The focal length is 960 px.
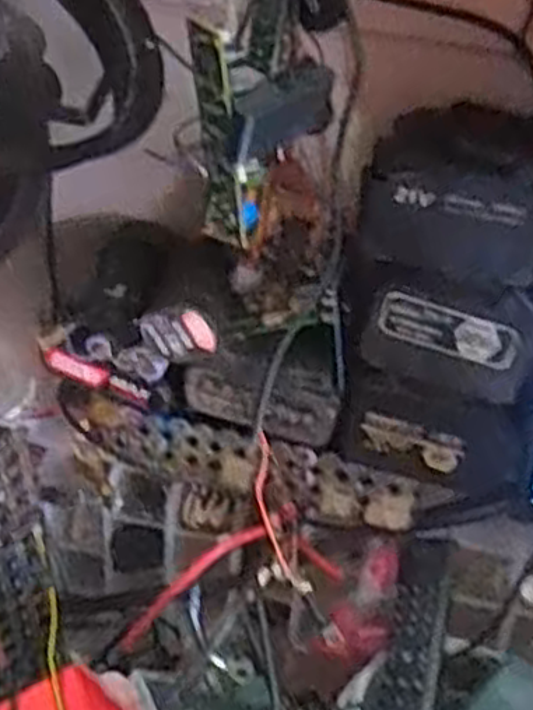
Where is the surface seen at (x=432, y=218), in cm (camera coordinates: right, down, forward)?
(9.8, -8.0, 55.5)

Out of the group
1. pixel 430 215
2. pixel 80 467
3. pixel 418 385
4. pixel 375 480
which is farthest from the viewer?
pixel 80 467

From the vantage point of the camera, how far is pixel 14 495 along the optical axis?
0.655 meters

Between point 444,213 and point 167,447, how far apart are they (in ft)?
0.960

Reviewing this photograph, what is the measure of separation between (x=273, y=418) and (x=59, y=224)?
0.732 ft

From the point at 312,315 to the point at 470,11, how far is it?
21.7 cm

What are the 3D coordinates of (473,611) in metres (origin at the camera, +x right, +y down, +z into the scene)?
(0.148, 0.182, 0.690)

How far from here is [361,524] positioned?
720mm

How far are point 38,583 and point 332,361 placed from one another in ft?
0.908

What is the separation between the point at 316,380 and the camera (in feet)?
2.136

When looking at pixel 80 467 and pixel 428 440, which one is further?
pixel 80 467

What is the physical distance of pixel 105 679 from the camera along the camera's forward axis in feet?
2.342

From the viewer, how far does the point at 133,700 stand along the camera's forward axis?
712 millimetres

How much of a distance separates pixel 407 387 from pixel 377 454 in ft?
0.211

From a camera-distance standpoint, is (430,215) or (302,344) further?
(302,344)

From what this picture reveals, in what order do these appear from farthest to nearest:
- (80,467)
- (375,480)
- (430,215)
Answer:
(80,467) → (375,480) → (430,215)

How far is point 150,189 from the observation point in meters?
0.727

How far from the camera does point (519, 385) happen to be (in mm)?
605

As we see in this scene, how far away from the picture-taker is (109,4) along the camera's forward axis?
461mm

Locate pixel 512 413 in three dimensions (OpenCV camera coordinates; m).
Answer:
(0.160, 0.037, 0.618)

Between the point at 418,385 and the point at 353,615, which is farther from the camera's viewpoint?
the point at 353,615

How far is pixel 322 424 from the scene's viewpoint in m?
0.659

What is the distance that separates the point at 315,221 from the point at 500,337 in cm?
14.7
